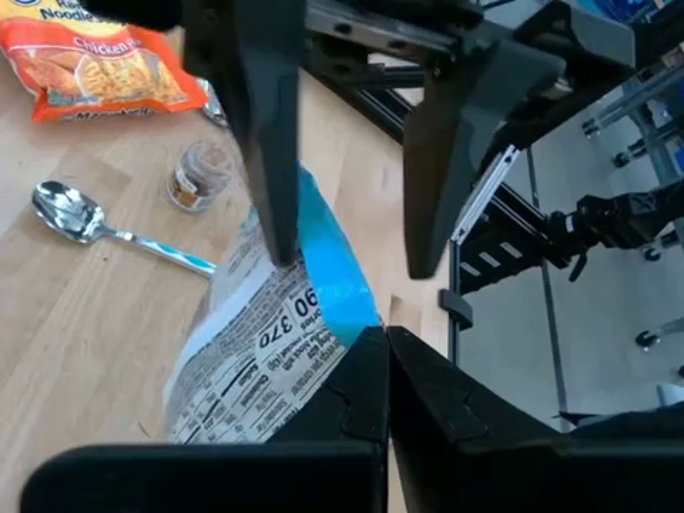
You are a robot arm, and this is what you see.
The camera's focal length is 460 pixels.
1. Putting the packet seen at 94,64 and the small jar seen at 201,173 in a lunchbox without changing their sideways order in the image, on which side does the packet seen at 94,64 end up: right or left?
left
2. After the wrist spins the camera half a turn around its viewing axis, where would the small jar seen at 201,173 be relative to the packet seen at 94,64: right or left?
left
